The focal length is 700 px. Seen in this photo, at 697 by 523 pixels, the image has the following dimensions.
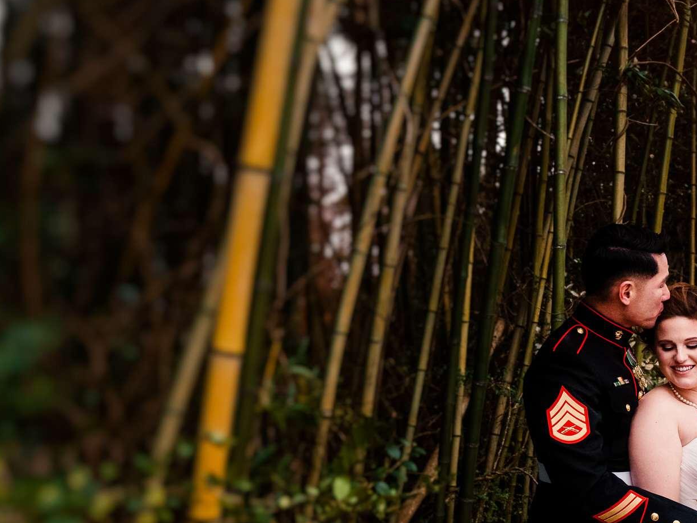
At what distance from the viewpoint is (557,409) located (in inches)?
65.6

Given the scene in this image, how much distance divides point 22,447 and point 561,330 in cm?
139

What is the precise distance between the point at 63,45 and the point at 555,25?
1.52 metres

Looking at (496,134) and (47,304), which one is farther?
(496,134)

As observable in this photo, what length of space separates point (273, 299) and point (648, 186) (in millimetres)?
2519

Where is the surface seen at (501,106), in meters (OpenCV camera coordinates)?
(0.50, -0.50, 2.29)

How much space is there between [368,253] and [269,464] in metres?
0.45

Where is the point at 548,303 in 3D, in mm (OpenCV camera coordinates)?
(755, 159, 2661)

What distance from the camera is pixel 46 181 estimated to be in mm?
805

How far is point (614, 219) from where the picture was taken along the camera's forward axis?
2194 millimetres

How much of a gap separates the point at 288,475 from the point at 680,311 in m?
1.20

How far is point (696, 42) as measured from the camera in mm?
2996

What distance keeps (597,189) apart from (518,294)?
2.29 feet

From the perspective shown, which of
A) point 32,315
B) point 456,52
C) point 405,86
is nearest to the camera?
point 32,315

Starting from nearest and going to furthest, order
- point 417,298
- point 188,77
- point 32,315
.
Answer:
point 32,315, point 188,77, point 417,298

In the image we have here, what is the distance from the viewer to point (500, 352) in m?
2.69

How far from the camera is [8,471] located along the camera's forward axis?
2.52 feet

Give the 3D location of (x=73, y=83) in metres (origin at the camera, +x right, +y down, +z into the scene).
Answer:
(-0.33, -0.21, 0.82)

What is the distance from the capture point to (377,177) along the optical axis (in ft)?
4.21

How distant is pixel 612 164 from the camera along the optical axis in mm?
2496

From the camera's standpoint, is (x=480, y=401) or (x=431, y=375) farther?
(x=431, y=375)

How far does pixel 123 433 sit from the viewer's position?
92cm

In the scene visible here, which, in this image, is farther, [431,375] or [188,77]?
[431,375]
